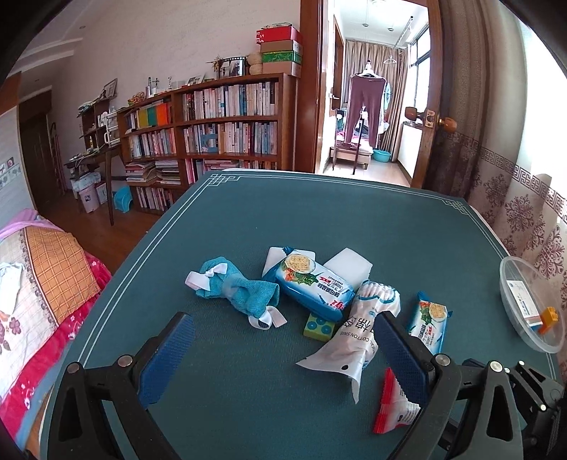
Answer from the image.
- What's the range from the camera to the spot at pixel <313, 95>? Answer in meters.
- The camera is 1.183 meters from the spot at pixel <313, 95>.
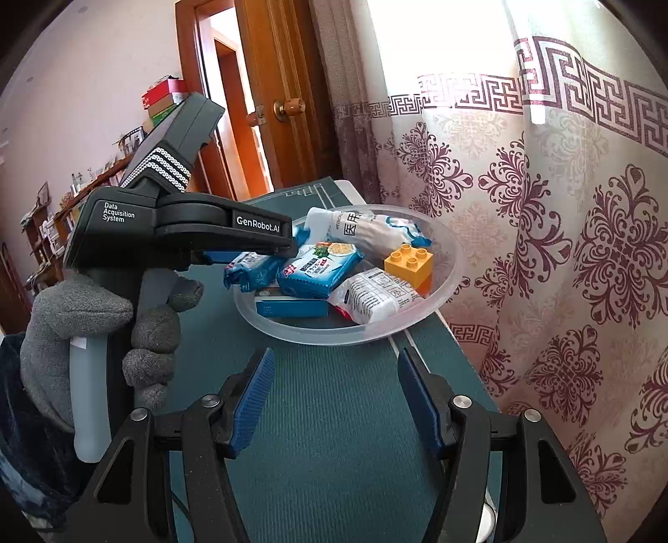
- What's the range from the camera to the spot at pixel <395, 258>? Answer in meters.
- The camera is 0.209 meters from the spot at pixel <395, 258>.
